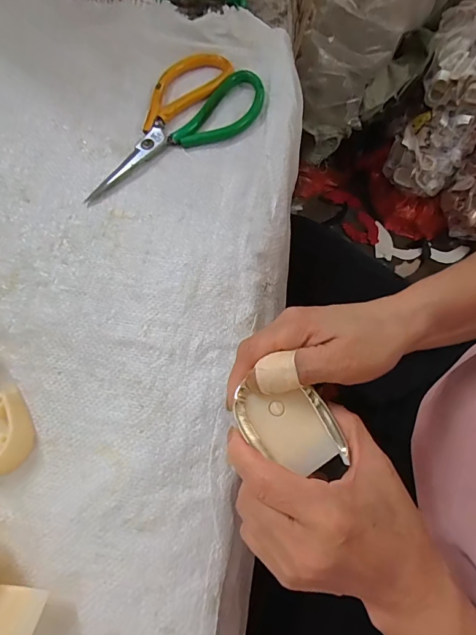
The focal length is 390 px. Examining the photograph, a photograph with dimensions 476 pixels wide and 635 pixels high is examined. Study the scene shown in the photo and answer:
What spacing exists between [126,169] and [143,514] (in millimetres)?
290

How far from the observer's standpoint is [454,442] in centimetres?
26.2

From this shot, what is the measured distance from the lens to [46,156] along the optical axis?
0.391 m

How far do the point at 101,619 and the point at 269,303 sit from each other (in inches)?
9.98

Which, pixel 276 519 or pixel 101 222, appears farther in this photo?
pixel 101 222

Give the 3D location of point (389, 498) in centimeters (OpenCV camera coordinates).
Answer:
(8.0, 9.5, 19.3)

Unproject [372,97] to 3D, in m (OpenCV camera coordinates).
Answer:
(0.323, -0.517, 0.922)

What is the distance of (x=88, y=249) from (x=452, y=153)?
952mm

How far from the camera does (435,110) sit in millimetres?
913

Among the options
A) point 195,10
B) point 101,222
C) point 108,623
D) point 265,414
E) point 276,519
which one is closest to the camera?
point 276,519

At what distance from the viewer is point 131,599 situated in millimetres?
253

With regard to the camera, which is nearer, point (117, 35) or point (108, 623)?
point (108, 623)

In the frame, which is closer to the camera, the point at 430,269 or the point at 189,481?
the point at 189,481

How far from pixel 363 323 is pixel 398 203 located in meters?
1.005

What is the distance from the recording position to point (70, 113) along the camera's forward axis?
0.402m

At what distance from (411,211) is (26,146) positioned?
3.168 ft

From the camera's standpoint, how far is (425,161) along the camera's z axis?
94.6 cm

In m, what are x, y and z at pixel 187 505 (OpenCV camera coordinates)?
(-0.034, 0.133, 0.269)

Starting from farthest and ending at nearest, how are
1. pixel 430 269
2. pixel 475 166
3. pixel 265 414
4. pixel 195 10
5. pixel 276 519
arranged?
1. pixel 430 269
2. pixel 475 166
3. pixel 195 10
4. pixel 265 414
5. pixel 276 519

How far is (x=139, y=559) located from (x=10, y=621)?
7.5cm

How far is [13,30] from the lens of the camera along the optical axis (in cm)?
42.7

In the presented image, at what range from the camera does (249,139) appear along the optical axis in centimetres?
37.1

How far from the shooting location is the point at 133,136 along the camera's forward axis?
1.253ft
